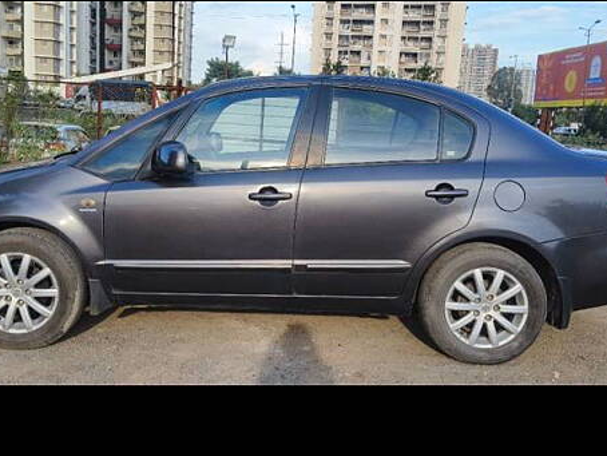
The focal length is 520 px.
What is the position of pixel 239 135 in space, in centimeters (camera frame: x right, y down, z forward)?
(-39, -57, 315)

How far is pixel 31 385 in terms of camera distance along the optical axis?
2768 mm

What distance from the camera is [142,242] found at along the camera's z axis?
3.05 metres

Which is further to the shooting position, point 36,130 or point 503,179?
point 36,130

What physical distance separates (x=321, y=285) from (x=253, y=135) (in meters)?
1.00

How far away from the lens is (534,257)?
3149 millimetres

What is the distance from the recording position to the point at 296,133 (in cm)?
310

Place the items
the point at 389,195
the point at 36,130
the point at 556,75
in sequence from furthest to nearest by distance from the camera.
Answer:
the point at 556,75 > the point at 36,130 > the point at 389,195

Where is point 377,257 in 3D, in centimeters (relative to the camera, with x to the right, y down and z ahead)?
(44, 17, 308)

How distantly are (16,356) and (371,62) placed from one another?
80209mm

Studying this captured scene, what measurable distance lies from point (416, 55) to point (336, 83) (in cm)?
7990

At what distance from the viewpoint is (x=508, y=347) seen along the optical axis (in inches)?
124

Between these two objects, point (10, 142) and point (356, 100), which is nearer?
point (356, 100)

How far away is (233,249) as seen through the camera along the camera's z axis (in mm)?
3053

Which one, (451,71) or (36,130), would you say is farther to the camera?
(451,71)

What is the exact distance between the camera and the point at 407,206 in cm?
300

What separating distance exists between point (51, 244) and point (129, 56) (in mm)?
81574

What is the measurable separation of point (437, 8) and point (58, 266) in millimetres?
80706

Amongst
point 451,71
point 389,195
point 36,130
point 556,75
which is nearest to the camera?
point 389,195

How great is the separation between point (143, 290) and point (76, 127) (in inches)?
361

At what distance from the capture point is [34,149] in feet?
35.5

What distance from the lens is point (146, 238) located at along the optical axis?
304cm

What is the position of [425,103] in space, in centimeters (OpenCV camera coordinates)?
(75, -77, 316)
